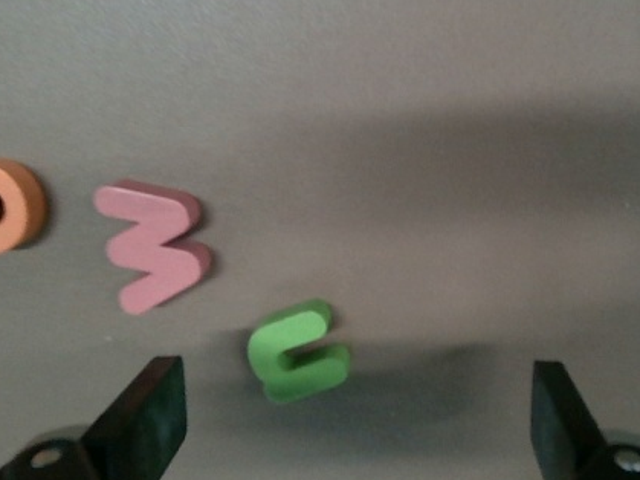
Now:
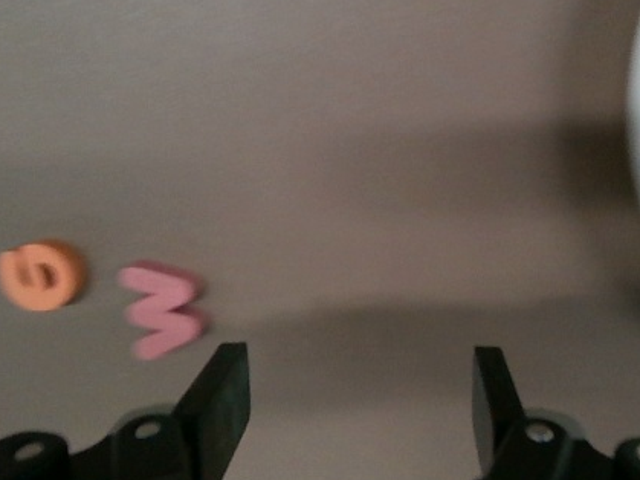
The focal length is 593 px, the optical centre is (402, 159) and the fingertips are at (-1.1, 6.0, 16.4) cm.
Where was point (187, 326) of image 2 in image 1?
[188, 266]
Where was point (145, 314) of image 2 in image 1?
[130, 250]
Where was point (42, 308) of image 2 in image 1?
out of view
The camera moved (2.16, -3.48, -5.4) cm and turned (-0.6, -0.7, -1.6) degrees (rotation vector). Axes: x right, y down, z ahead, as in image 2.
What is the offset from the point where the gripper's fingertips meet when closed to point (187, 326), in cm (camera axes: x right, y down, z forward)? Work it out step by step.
Match in image 1: (188, 266)
Lens distortion: small
Corrected for the turn = (188, 266) rotated by (0.6, 0.7, 1.6) degrees = (194, 253)
Disparity in y = 253 − 326 = -73 px
Pixels from centre = 253 − 159 = 94 px
Depth = (focal length × move down − pixels from centre × move ahead) ÷ disparity = (593 × (-3.48) − 94 × (-5.4)) ÷ (-73) = (-2063.64 − (-507.6)) ÷ (-73) = -1556.04 ÷ (-73) = 21.3 cm
Right of the camera = (x − centre x) × depth ÷ focal length = (187 − 402) × 21.3 ÷ 593 = -7.7 cm
Down from the camera = (y − centre y) × depth ÷ focal length = (326 − 159) × 21.3 ÷ 593 = 6.0 cm
Offset = (right, down, depth) − fingertips = (-7.7, 6.0, 21.3) − (-1.1, 6.0, 16.4) = (-6.6, 0.0, 4.9) cm
Between the fingers? no
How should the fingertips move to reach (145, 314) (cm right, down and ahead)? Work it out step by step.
Match in image 1: (130, 250)
Lens distortion: small
Corrected for the turn = (130, 250) rotated by (0.6, 0.7, 1.6) degrees = (137, 236)
Disparity in y = 236 − 314 = -78 px
Pixels from centre = 236 − 159 = 77 px
Depth = (focal length × move down − pixels from centre × move ahead) ÷ disparity = (593 × (-3.48) − 77 × (-5.4)) ÷ (-78) = (-2063.64 − (-415.8)) ÷ (-78) = -1647.84 ÷ (-78) = 21.1 cm
Right of the camera = (x − centre x) × depth ÷ focal length = (145 − 402) × 21.1 ÷ 593 = -9.1 cm
Down from the camera = (y − centre y) × depth ÷ focal length = (314 − 159) × 21.1 ÷ 593 = 5.5 cm
Offset = (right, down, depth) − fingertips = (-9.1, 5.5, 21.1) − (-1.1, 6.0, 16.4) = (-8.0, -0.5, 4.7) cm
Between the fingers? no
